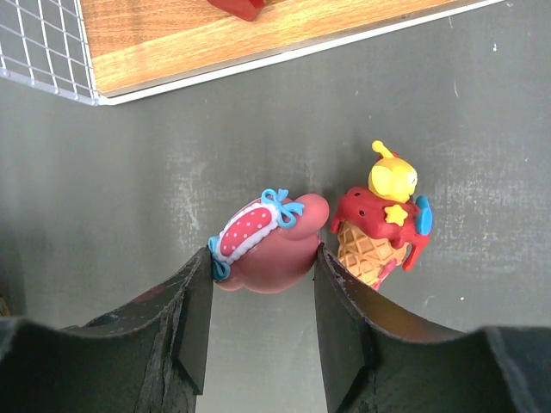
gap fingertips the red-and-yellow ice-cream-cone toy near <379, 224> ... 5.0 cm.
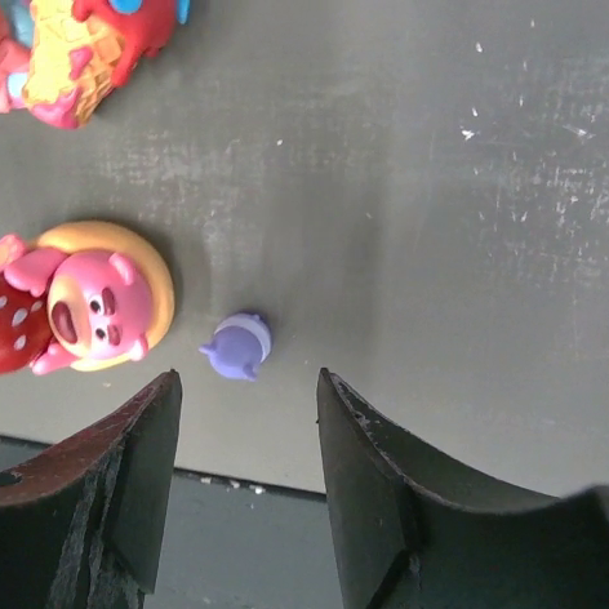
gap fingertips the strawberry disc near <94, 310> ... 5.3 cm.
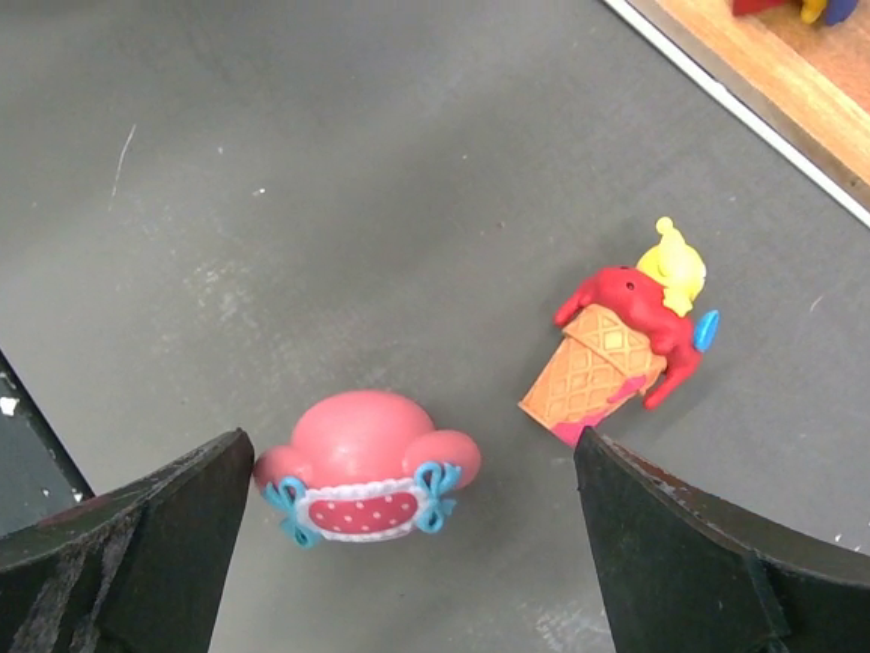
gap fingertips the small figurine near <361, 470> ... 1.6 cm.
